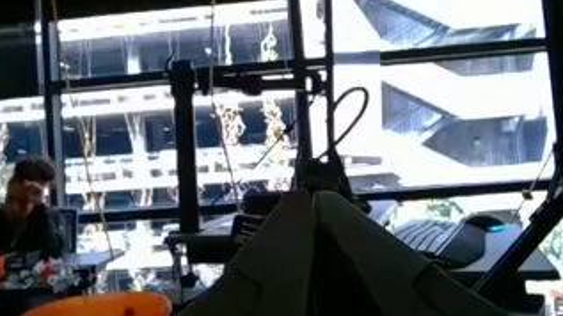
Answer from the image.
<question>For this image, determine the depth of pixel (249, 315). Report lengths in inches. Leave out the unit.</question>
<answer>2.5</answer>
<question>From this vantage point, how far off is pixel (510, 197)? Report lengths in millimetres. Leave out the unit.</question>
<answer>3471</answer>
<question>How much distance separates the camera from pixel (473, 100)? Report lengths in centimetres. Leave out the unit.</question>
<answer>345.0</answer>
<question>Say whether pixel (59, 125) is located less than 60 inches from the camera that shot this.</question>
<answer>no</answer>
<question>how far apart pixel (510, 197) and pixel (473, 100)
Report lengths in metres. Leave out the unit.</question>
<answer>0.609</answer>
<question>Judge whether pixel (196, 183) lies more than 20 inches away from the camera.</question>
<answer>yes</answer>
